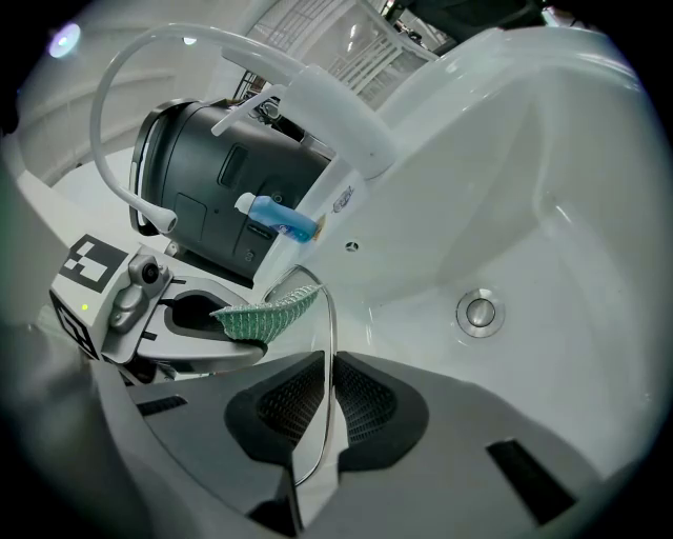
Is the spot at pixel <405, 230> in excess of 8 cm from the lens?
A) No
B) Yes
B
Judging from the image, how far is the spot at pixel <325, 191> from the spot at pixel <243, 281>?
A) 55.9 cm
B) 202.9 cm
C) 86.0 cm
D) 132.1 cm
A
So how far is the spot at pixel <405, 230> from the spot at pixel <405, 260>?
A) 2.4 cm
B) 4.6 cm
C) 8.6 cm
B
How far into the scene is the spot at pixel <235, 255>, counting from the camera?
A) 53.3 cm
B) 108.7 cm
A
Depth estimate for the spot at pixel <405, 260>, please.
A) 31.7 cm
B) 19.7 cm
B
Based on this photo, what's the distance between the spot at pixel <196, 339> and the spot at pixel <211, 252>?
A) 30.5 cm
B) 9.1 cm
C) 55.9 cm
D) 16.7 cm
C
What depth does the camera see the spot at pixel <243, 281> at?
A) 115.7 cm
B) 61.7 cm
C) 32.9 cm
B
